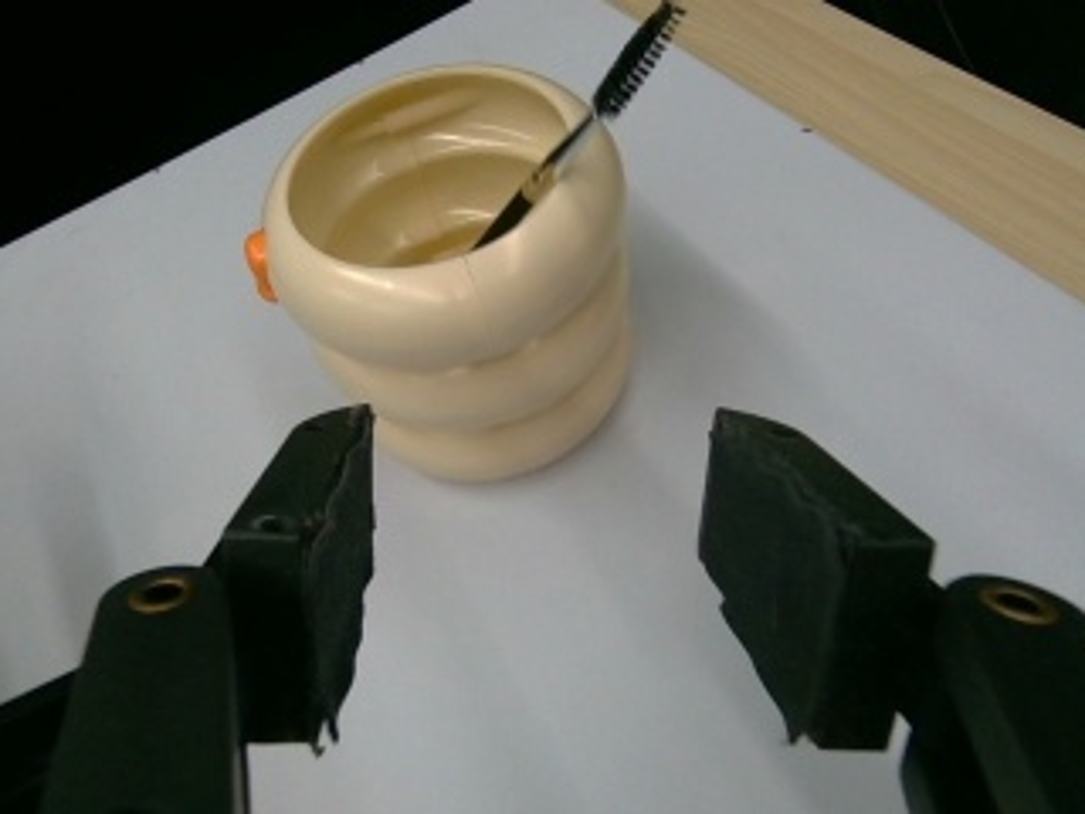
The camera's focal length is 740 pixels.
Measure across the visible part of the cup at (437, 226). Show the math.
True span ≈ 12.6 cm
Edge pixels: (437, 69), (437, 473)
Apparent span = 473 - 69 = 404 px
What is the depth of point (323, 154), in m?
0.222
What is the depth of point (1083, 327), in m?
0.241
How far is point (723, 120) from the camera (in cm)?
32.7
